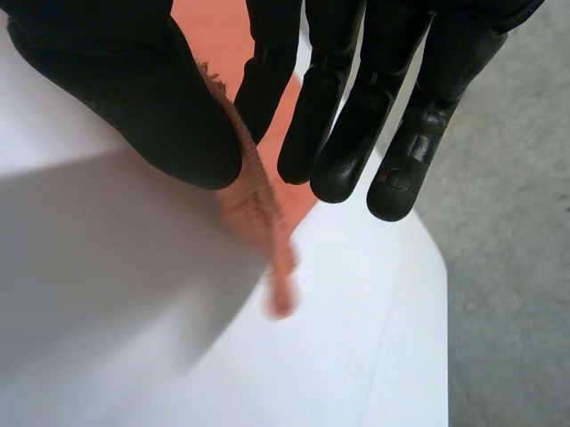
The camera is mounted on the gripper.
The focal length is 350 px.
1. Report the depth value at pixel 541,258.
60.3 cm
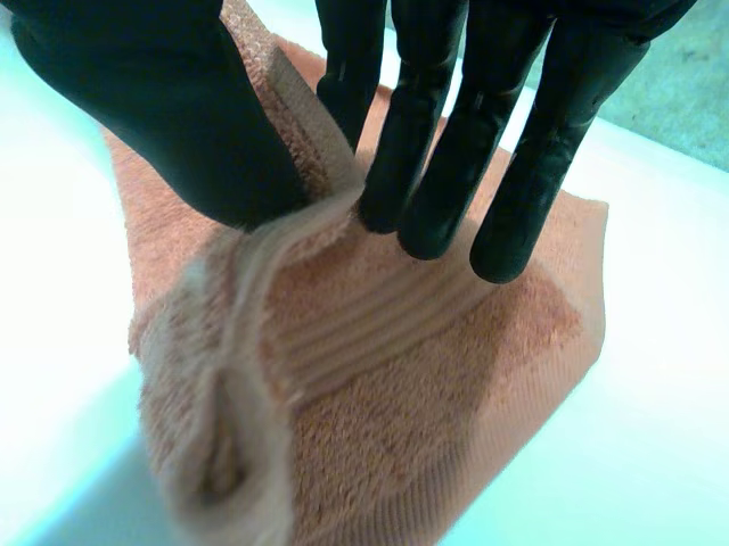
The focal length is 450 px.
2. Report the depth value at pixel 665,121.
61.0 cm
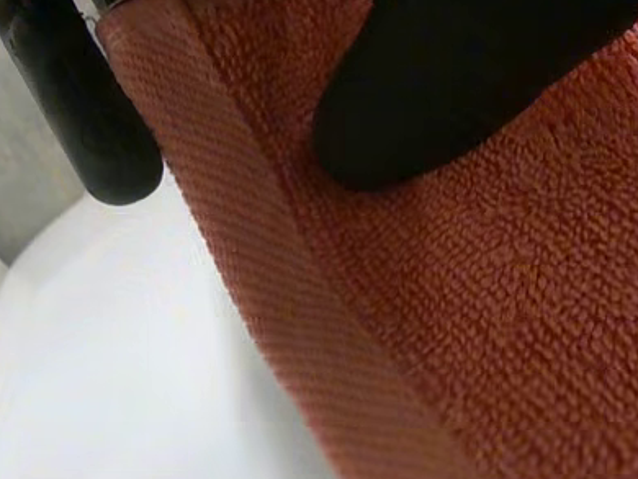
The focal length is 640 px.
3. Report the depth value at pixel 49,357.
33.8 cm
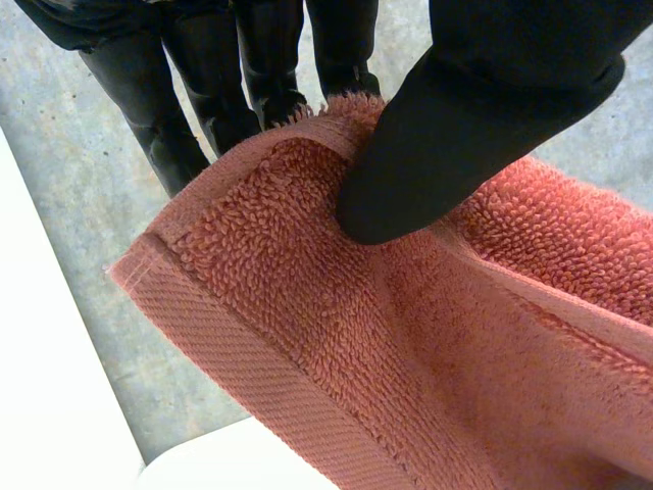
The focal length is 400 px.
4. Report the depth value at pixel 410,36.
63.0 cm
